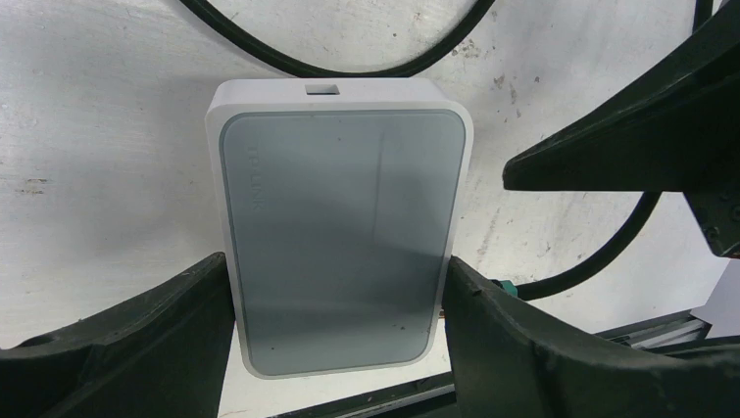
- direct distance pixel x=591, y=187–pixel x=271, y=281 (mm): 144
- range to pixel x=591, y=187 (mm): 189
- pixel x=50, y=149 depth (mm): 140
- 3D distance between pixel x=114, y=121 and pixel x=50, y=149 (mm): 22
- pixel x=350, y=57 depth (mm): 189
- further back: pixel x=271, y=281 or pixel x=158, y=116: pixel x=158, y=116
